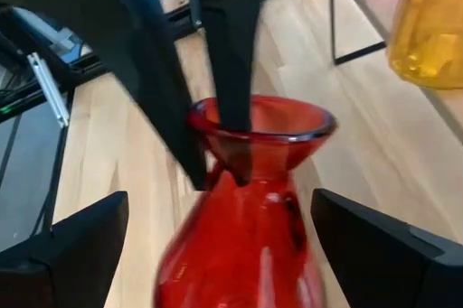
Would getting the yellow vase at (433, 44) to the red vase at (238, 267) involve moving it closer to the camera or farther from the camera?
closer
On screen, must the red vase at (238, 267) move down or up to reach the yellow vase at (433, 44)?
up
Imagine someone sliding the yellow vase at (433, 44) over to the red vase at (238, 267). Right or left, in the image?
left
